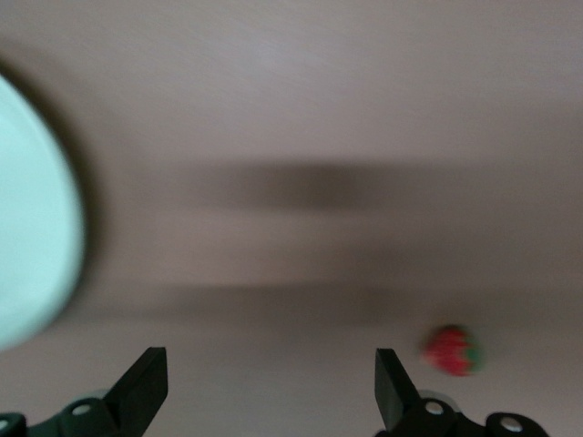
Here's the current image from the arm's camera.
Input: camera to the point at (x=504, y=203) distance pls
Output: The camera sees the point at (x=504, y=203) at a depth of 22.2cm.
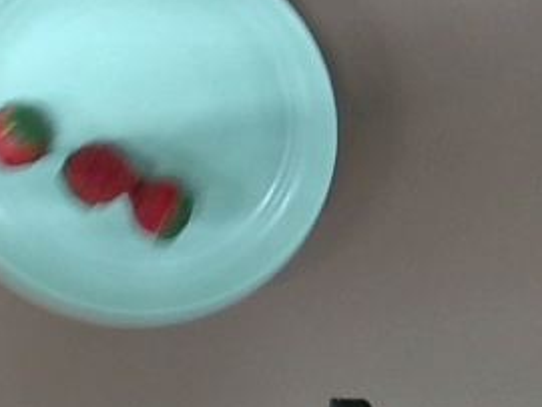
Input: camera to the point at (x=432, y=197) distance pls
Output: The camera sees the point at (x=432, y=197) at a depth of 41.5cm.
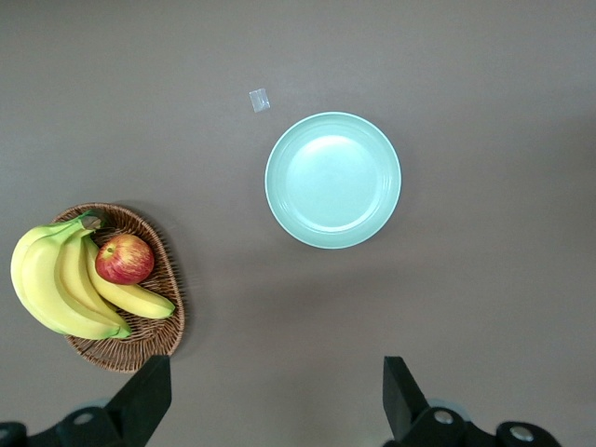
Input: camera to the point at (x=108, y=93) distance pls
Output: The camera sees the point at (x=108, y=93) at a depth of 52.9cm.
